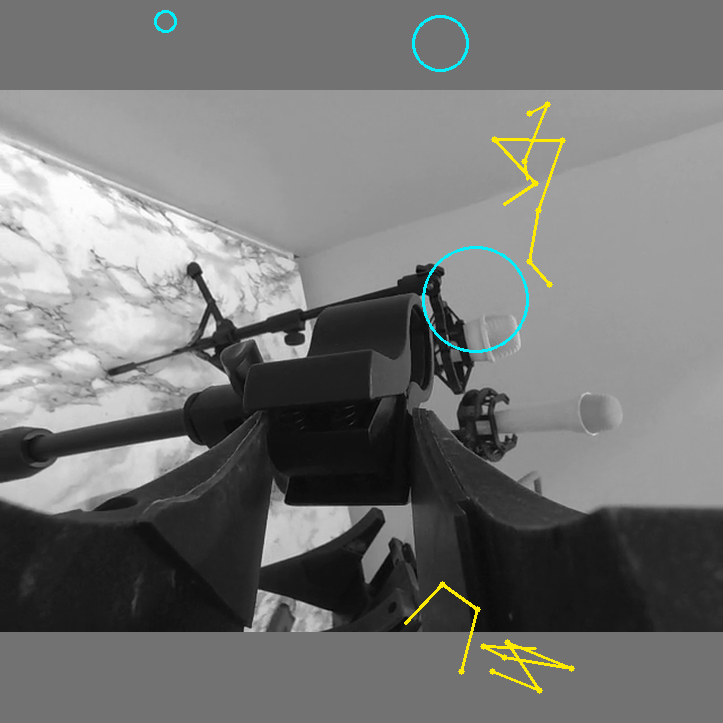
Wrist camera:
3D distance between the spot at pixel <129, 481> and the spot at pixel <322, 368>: 37.3 centimeters
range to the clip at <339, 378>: 12.2 centimeters
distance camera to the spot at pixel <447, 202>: 76.4 centimeters
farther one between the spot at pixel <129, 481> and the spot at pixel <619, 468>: the spot at pixel <619, 468>
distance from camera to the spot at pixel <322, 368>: 12.4 centimeters
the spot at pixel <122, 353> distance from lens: 43.6 centimeters
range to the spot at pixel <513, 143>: 60.9 centimeters
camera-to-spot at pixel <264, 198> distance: 61.3 centimeters
